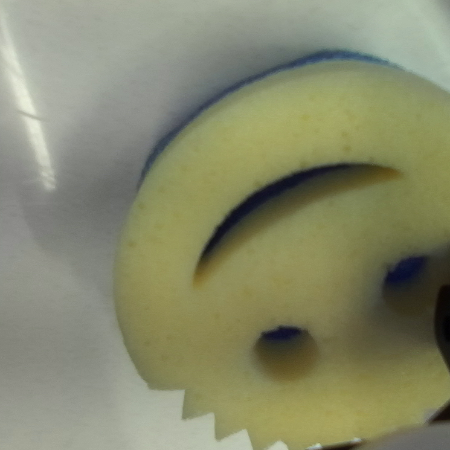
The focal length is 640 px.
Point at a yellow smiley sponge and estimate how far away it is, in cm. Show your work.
Location: (325, 181)
Endpoints: (238, 430), (387, 64)
Size in pixels = sqrt((387 - 238)^2 + (430 - 64)^2) = 395 px
True size: about 9.7 cm
Distance = focal length * true size / size in pixels = 640 * 9.7 / 395 = 15.7 cm
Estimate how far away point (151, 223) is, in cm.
14.3
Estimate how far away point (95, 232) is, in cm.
18.9
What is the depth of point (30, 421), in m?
0.228
